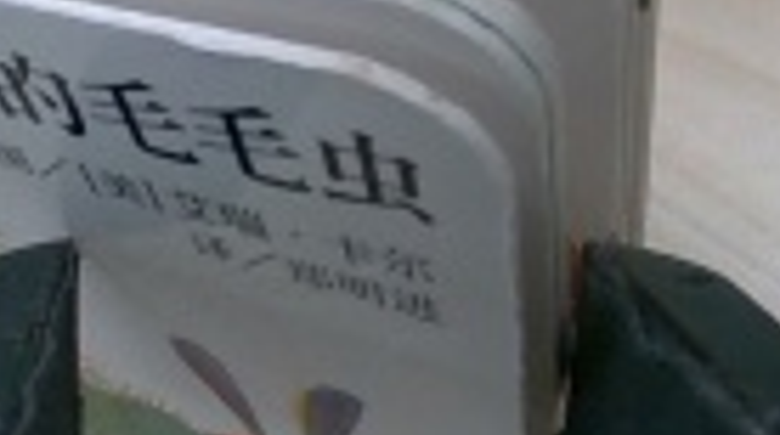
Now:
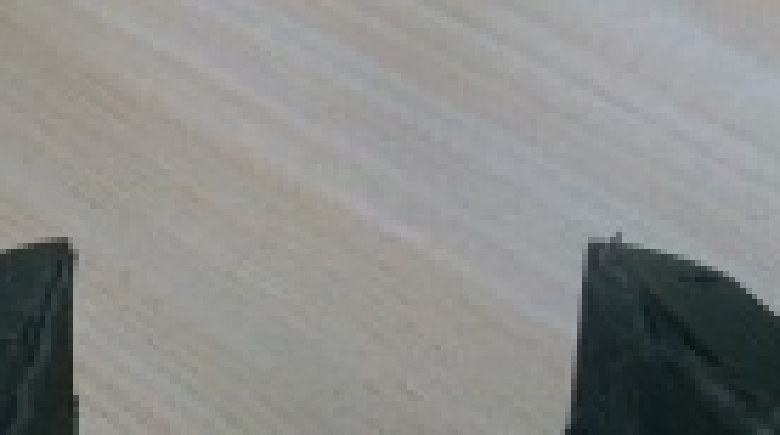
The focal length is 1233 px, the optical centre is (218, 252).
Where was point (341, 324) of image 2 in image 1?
out of view
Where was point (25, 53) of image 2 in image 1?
hidden
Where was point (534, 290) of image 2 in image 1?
out of view
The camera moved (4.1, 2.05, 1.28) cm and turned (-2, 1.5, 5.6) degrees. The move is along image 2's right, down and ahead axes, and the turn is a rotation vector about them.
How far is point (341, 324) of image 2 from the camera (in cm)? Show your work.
Match in image 1: out of view, so can't triangulate
Estimated depth ≈ 16.5 cm
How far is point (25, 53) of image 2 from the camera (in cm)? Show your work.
Match in image 1: hidden, so can't triangulate
Estimated depth ≈ 20.2 cm
